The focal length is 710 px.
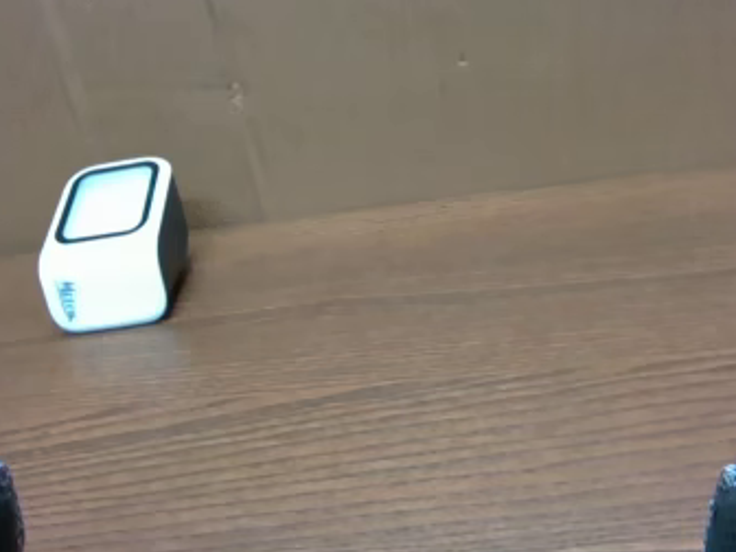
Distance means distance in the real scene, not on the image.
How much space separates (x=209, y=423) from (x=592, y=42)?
1.341ft

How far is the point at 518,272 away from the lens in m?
0.50

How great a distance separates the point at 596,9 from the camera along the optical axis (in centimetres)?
54.5

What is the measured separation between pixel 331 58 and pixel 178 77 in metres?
0.14

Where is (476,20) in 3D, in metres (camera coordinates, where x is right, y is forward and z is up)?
(0.086, 0.557, 0.203)

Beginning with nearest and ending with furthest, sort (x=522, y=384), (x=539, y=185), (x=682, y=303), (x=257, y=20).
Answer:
(x=522, y=384) < (x=682, y=303) < (x=257, y=20) < (x=539, y=185)

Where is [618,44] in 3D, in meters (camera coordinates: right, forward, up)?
(0.199, 0.556, 0.184)

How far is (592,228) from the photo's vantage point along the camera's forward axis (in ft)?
1.76

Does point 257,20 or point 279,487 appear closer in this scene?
point 279,487

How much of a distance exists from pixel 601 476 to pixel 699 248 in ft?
0.74

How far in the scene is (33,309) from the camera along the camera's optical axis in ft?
1.89

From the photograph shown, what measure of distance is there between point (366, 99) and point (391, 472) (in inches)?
13.60

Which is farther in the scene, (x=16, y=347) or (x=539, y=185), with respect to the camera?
(x=539, y=185)

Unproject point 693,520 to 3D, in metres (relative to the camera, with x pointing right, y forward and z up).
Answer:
(0.135, 0.299, -0.101)

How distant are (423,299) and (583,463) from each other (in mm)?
179

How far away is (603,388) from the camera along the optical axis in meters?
0.38

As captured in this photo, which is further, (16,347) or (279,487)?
(16,347)

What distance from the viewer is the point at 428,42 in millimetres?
569

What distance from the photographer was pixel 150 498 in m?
0.36

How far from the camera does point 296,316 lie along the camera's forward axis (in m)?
0.50

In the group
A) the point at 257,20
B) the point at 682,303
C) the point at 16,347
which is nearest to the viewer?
the point at 682,303

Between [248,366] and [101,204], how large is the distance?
0.627 feet

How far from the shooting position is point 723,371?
37.4 cm
